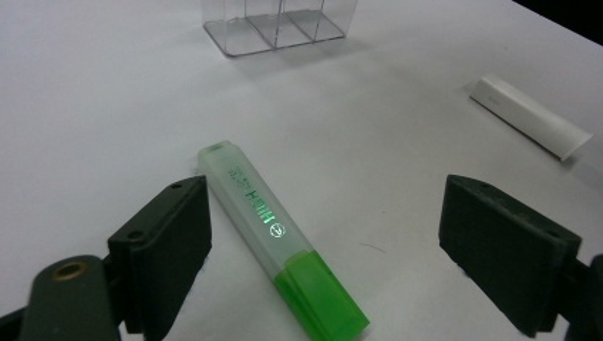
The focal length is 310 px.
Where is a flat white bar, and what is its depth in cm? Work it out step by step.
Position in the image: (531, 117)
Endpoints: (519, 132), (536, 103)
Size in the image = sqrt((536 - 519)**2 + (132 - 103)**2) = 34 px
Physical size ~ 2.5 cm
Distance = focal length * physical size / size in the image = 310 * 2.5 / 34 = 22.8 cm
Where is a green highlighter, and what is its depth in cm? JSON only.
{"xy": [275, 232], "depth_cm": 14.8}
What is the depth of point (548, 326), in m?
0.07
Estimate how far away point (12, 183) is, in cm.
15.2
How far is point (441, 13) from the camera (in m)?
0.39
